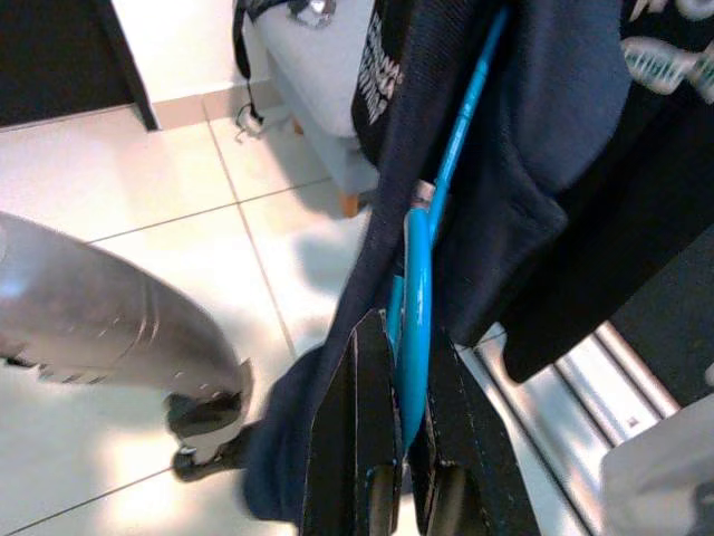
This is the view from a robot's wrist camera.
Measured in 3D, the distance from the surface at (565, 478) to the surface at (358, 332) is 85.6 centimeters.
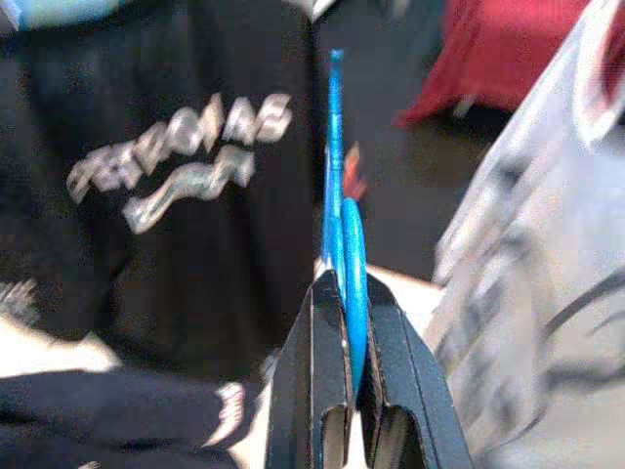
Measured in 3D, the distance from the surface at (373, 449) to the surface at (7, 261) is 42.3 centimeters.
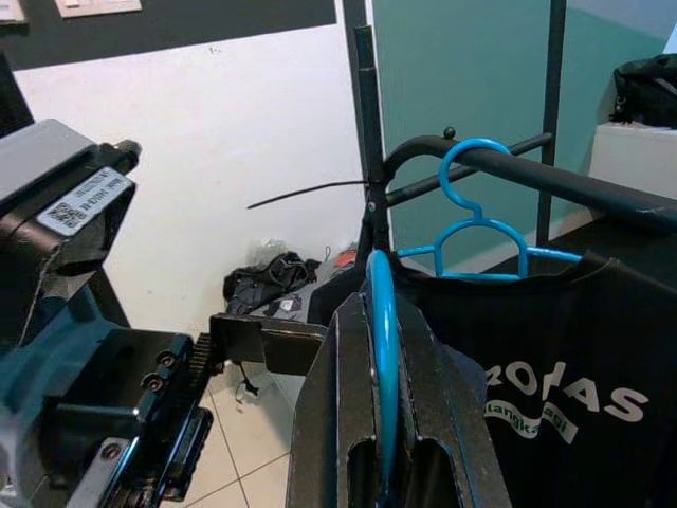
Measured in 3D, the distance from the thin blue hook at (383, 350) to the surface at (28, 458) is 12.0 centimeters.
